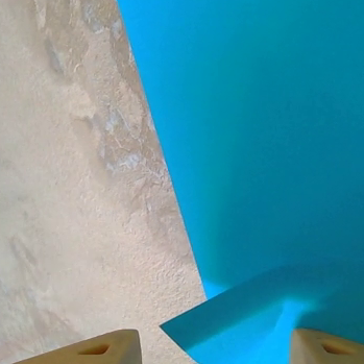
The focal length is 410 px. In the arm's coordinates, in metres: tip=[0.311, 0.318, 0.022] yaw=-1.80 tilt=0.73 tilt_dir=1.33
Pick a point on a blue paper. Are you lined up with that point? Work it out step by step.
Blue paper: pixel (244, 315)
Going straight down, the gripper lands at: (218, 346)
Error right in the image ≈ 0.006 m
Error up in the image ≈ 0.012 m
Image right, in the arm's axes = (cos(yaw), sin(yaw)) = (cos(-1.80), sin(-1.80)) = (-0.227, -0.974)
Image up, in the arm's axes = (-sin(yaw), cos(yaw)) = (0.974, -0.227)
Move = error right * image right + error up * image up = 0.006 * (-0.227, -0.974) + 0.012 * (0.974, -0.227) = (0.010, -0.009) m
Goal = tip + move = (0.311, 0.318) + (0.010, -0.009) = (0.321, 0.309) m
Distance to move = sqrt(0.010^2 + (-0.009)^2) = 0.013 m
Lined up (within 0.02 m)? 0.013 < 0.02, so yes
